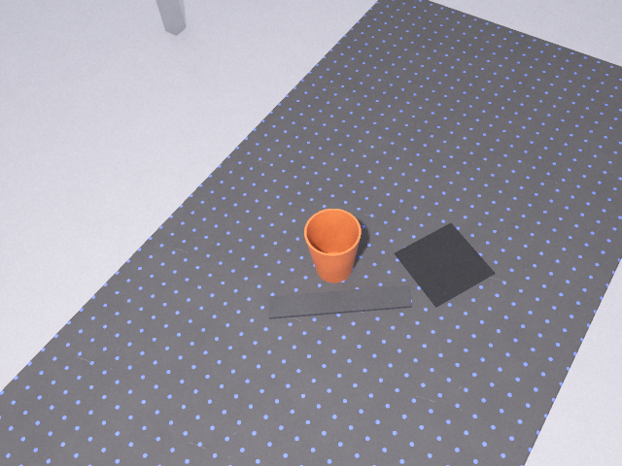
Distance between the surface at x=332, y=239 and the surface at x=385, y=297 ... 4.4 inches
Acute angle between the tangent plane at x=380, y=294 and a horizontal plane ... 0 deg
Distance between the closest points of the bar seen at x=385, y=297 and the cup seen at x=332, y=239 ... 0.6 inches
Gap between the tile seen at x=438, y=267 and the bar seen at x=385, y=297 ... 0.6 inches
